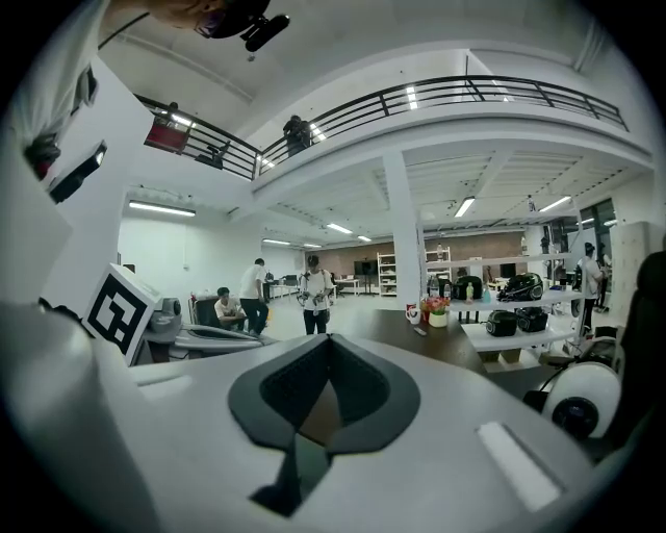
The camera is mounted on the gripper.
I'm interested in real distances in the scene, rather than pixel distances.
Checking: how far is the spot at (278, 141) from the spot at (342, 256)?
4.57m
Of the spot at (376, 176) and the spot at (231, 208), which is a longer way from the camera?
The spot at (231, 208)
What depth would a depth sensor at the camera report for the spot at (248, 184)?
2.32m
Checking: how far is the spot at (342, 256) from my camera right now?
6.24m
What is the direct line distance between the spot at (248, 184) and the spot at (308, 233)?
2.84m
Please tell me the depth of the spot at (308, 233) as seen from the camera.
5.06m
Estimate how far from the lens the spot at (370, 174) is.
1.92m
From the camera, how far is the spot at (278, 141)?
2.39m
